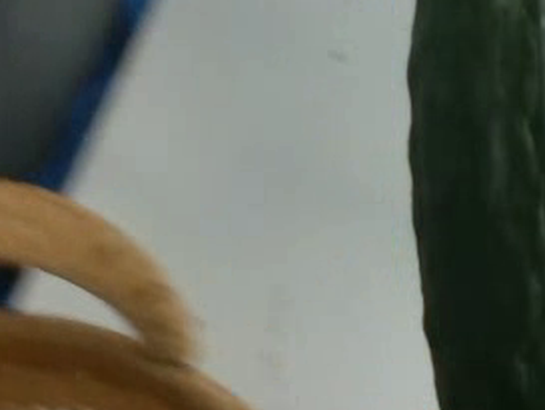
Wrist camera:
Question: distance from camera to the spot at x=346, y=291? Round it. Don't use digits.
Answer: twenty inches

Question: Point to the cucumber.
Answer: x=544, y=189

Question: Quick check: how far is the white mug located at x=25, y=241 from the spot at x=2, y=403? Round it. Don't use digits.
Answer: no white mug in this image

